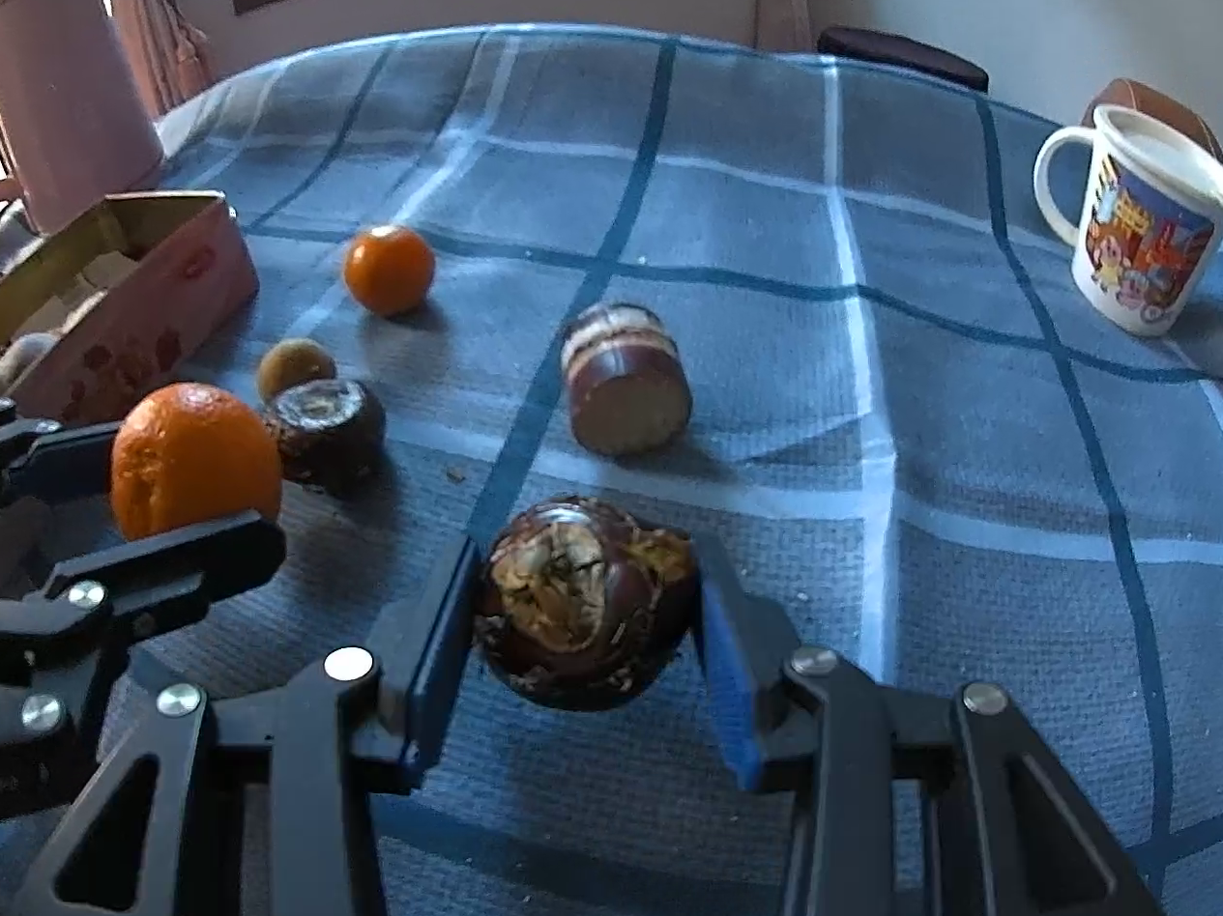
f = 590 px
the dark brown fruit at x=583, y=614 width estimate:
3.8 centimetres
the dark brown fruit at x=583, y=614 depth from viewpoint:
9.4 centimetres
